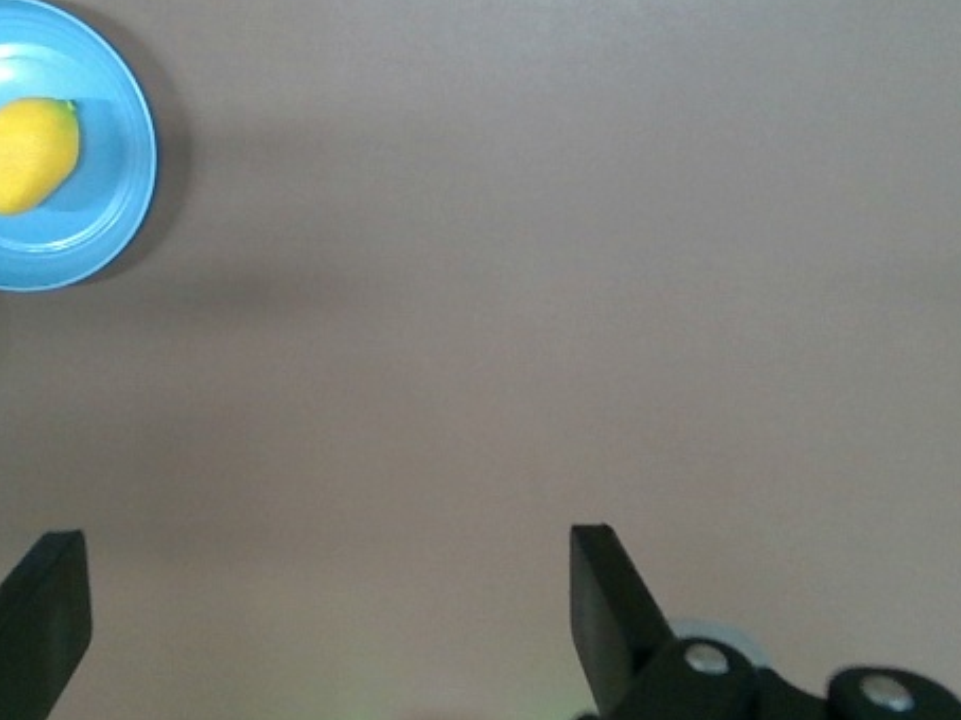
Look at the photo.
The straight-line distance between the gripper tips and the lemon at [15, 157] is seventeen inches.
